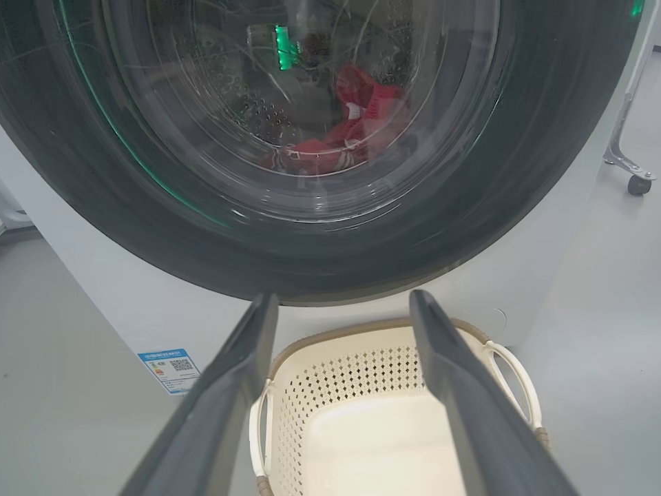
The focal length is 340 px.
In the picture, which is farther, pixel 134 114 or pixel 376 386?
pixel 376 386

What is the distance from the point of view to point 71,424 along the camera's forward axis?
1.631 feet

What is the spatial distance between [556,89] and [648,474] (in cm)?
44.5

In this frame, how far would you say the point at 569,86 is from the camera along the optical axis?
237 mm

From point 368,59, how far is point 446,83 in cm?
8.8

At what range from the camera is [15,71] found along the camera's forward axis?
0.201 metres

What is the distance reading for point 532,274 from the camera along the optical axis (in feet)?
1.320

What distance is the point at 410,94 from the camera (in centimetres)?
32.2

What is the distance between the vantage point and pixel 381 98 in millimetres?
344

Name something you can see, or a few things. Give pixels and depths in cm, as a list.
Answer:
- caster (639, 186): 83.3 cm
- washing machine (124, 311): 38.0 cm
- basket (339, 373): 44.2 cm

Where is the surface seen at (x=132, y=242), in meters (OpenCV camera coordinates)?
(-0.173, -0.003, 0.292)

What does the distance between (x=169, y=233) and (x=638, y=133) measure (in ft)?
5.102

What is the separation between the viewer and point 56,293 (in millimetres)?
740

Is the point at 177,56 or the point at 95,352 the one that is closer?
the point at 177,56

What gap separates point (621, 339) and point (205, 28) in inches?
27.53

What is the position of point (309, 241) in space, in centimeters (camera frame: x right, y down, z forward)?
(-2.1, -0.4, 31.8)

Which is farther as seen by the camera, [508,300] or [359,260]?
[508,300]

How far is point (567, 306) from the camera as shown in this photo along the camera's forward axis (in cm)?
57.5
